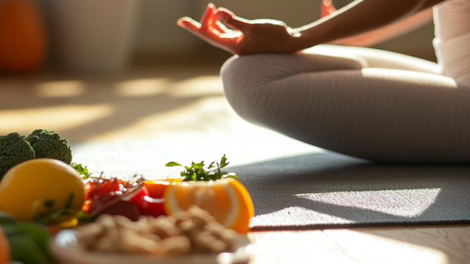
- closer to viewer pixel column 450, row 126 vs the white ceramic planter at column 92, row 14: pixel column 450, row 126
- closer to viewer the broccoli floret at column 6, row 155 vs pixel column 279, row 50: the broccoli floret at column 6, row 155
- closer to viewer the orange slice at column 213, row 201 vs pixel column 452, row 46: the orange slice at column 213, row 201
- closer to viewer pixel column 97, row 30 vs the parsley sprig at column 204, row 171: the parsley sprig at column 204, row 171
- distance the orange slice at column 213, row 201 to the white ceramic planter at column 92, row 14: 73.7 inches
